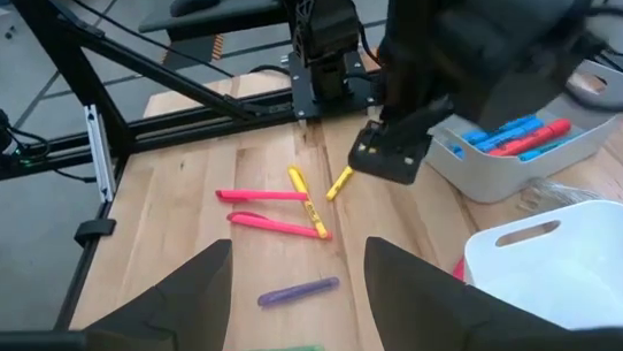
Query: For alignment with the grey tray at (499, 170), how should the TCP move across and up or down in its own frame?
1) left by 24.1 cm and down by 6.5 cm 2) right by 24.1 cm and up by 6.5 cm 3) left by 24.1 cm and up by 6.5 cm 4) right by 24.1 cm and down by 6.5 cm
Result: 4)
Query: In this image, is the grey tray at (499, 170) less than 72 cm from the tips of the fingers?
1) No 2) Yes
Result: 2)
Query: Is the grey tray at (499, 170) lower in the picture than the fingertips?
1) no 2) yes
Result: 1)
